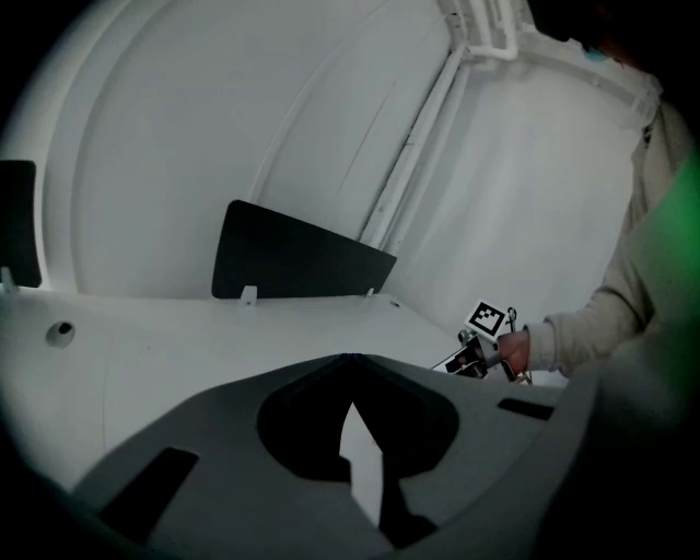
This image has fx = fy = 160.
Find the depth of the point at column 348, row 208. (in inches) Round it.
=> 26
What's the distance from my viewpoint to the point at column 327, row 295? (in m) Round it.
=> 0.62
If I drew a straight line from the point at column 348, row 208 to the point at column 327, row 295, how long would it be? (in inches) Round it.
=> 15
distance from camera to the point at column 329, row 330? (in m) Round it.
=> 0.47
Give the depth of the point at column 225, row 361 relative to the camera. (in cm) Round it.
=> 24
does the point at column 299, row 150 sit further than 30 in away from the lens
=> nope
